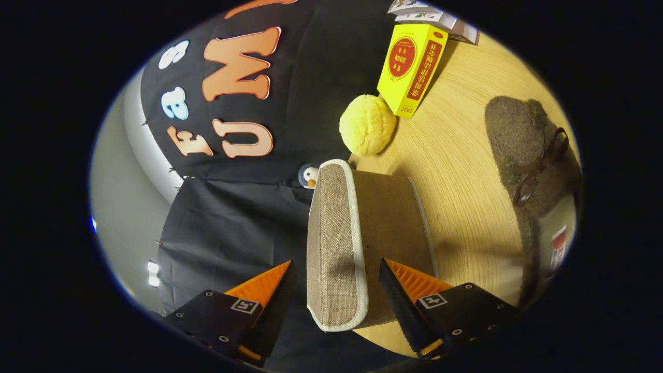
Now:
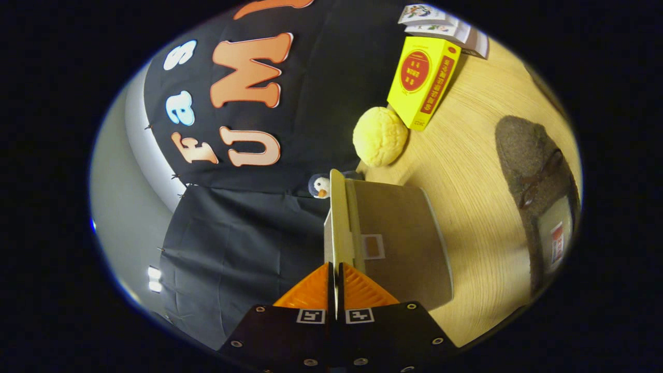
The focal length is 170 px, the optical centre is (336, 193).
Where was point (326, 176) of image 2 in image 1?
[316, 166]
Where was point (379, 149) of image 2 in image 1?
[365, 137]
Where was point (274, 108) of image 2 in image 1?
[265, 99]
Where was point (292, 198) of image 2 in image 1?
[287, 188]
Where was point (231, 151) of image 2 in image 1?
[224, 143]
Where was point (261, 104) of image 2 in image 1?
[252, 96]
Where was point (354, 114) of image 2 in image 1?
[343, 104]
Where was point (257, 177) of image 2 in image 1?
[251, 168]
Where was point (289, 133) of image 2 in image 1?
[281, 124]
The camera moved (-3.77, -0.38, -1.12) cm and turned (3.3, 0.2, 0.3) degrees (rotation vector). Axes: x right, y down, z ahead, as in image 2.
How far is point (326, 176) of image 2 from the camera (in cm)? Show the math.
In image 1: (316, 166)
Lens distortion: small
Without the rotation = (316, 166) rotated by (-3.3, -0.2, -0.3) degrees = (315, 176)
Parallax in x = 315 − 326 = -11 px
Pixels from centre = 315 − 336 = -21 px
Depth = (focal length × move right − pixels from centre × move ahead) / parallax = (170 × (-3.77) − (-21) × (-1.12)) / (-11) = (-640.9 − 23.52) / (-11) = -664.42 / (-11) = 60.4 cm
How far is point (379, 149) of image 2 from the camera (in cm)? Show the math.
In image 1: (365, 137)
Lens distortion: too large to triangulate
Depth by eye ≈ 36.7 cm
